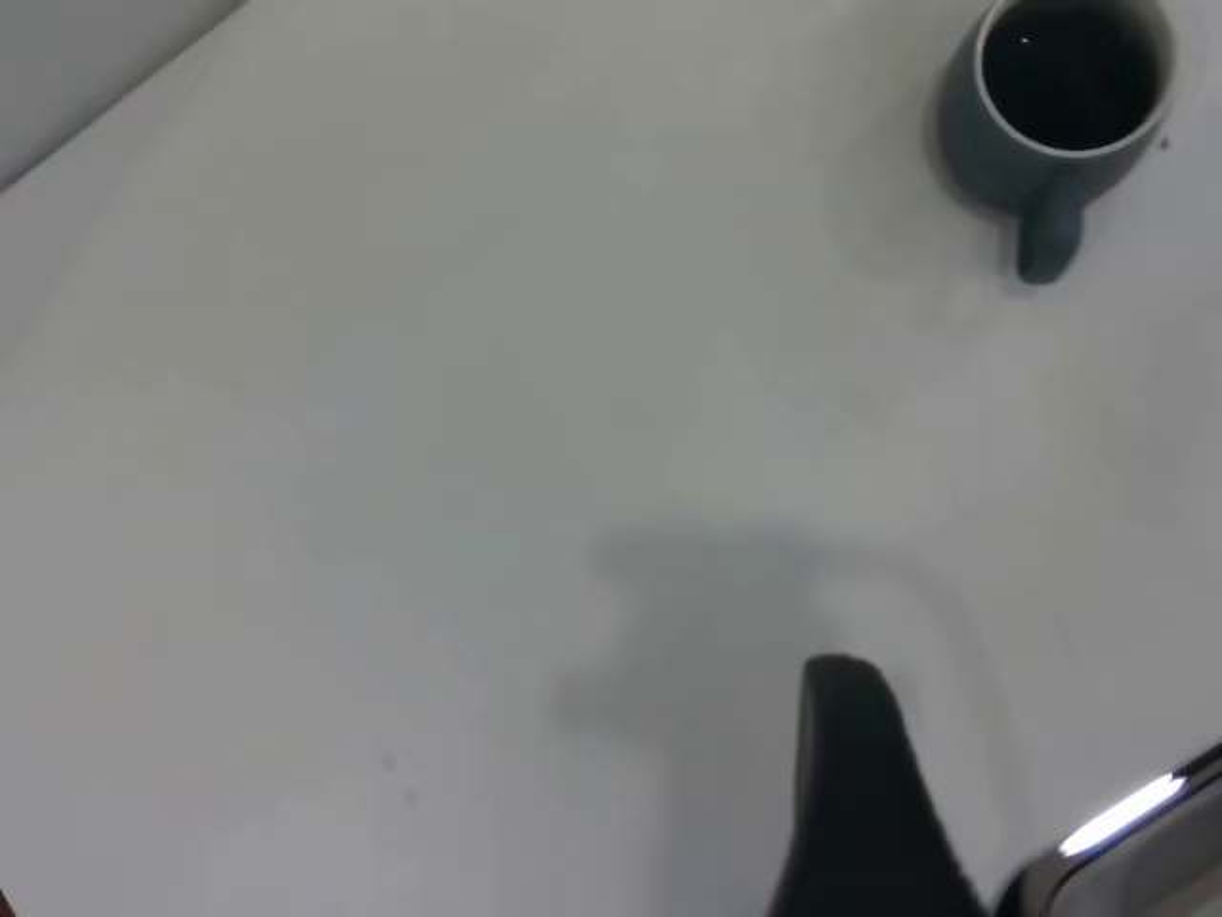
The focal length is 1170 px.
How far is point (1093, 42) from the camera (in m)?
0.521
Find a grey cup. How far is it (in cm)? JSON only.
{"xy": [1020, 176], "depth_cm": 51.4}
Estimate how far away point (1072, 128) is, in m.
0.545
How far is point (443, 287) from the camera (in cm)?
60.4
